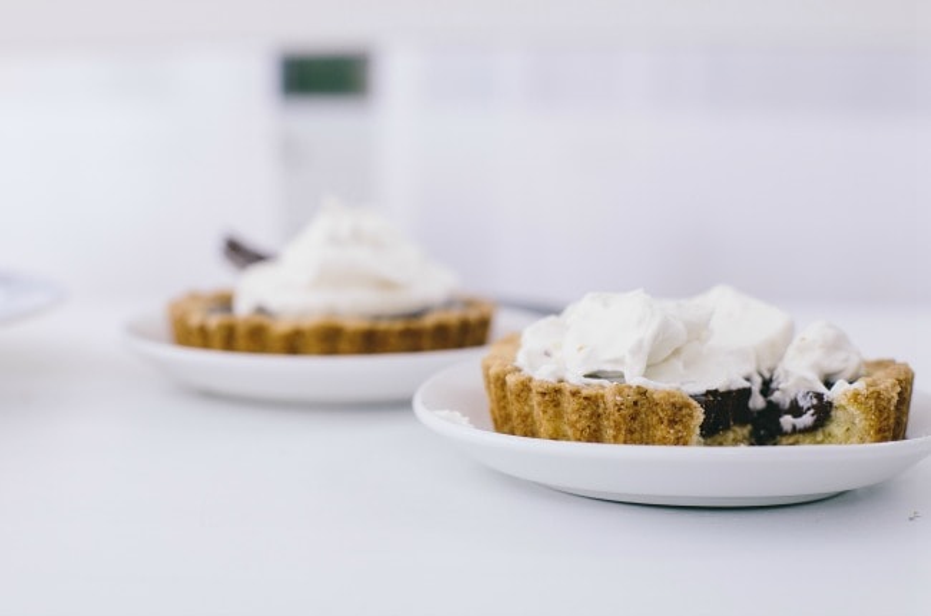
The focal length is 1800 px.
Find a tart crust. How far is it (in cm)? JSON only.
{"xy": [675, 407], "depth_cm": 48.5}
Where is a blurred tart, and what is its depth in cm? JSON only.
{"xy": [337, 298], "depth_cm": 65.1}
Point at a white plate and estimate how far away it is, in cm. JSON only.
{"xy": [300, 368], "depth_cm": 59.7}
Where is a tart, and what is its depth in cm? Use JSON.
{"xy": [696, 404], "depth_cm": 48.7}
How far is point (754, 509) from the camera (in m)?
0.486
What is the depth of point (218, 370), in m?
0.609
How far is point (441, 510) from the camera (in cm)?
49.2
